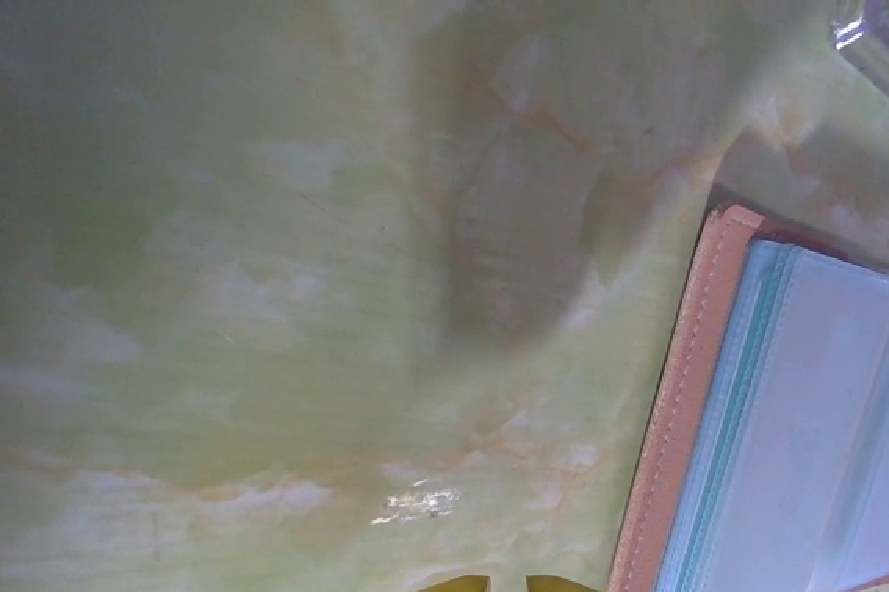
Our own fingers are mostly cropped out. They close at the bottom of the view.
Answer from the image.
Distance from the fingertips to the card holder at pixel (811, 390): 3.8 inches.
